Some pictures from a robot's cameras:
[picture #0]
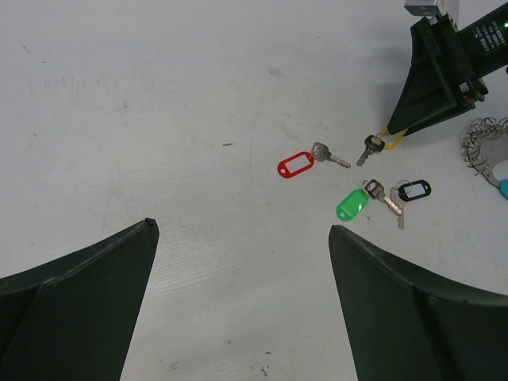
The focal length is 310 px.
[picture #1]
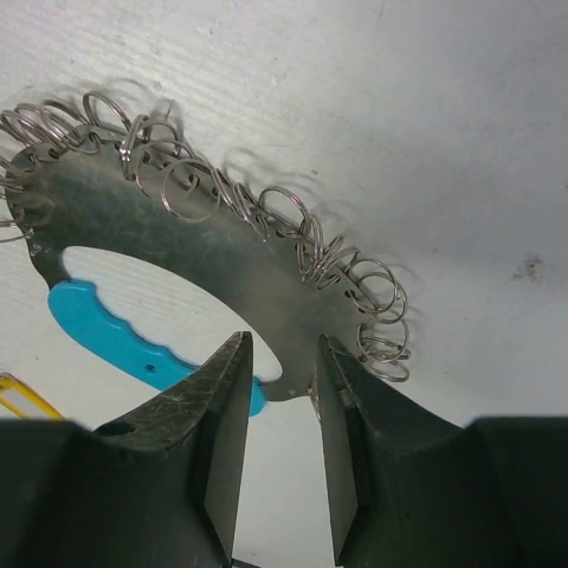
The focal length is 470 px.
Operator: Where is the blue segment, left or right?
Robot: left
